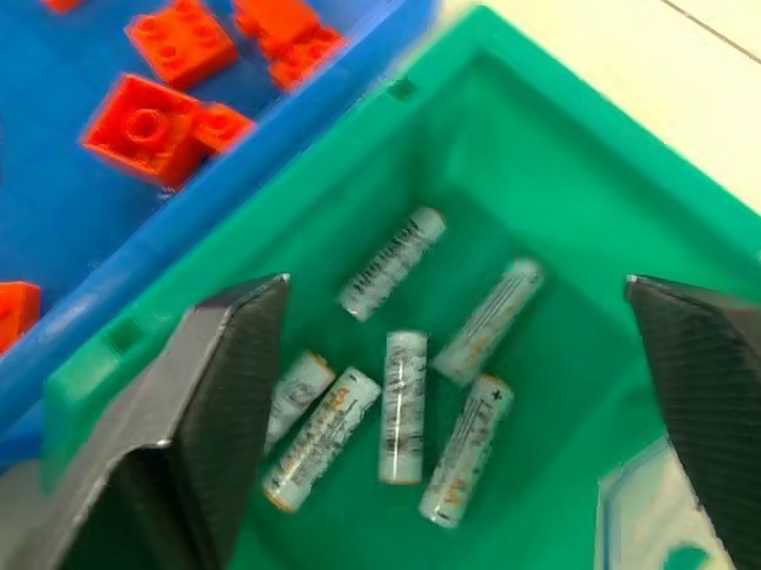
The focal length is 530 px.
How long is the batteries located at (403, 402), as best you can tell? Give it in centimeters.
5.2
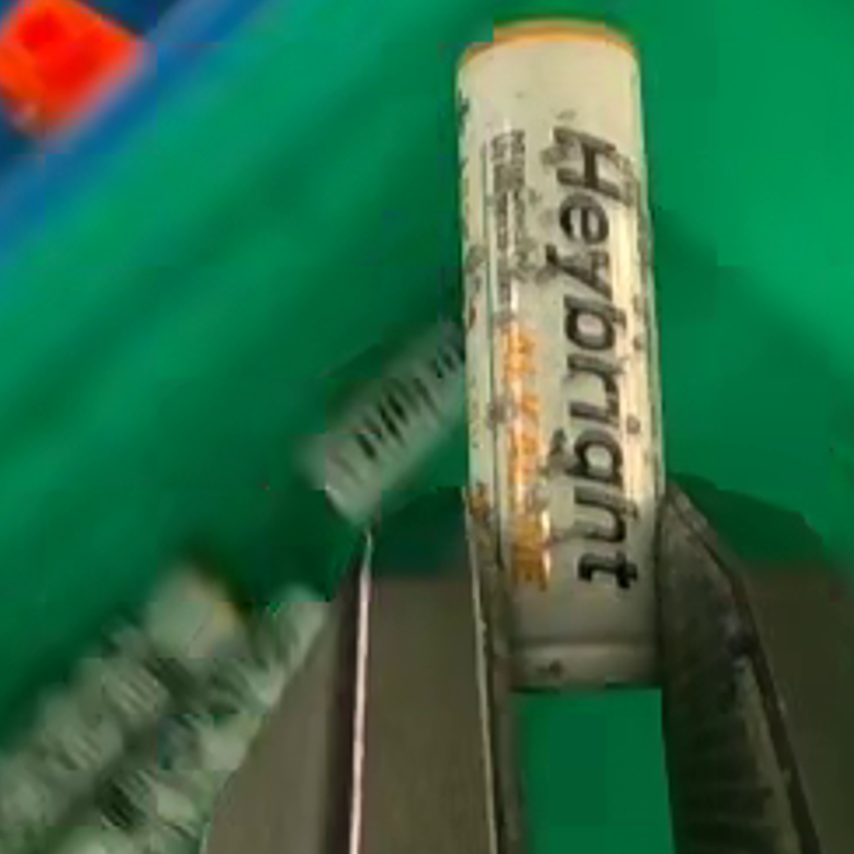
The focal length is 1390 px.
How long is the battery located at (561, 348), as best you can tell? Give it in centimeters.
5.1
